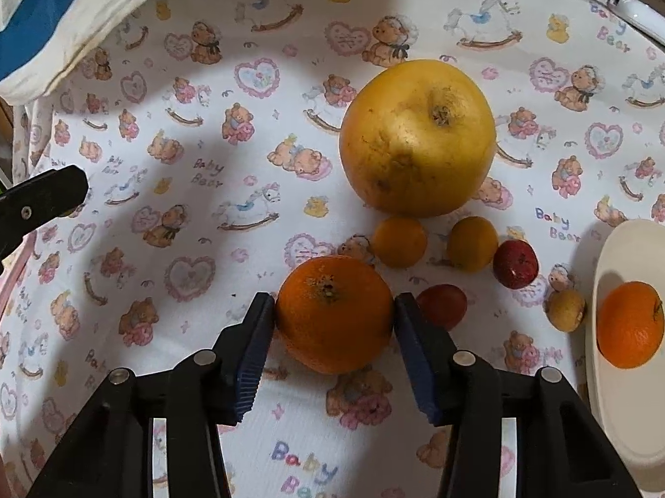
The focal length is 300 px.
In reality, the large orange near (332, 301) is 4.3 cm wide.
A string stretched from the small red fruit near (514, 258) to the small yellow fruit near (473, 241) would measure 2.6 cm.
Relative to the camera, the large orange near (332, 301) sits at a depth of 10.4 cm.
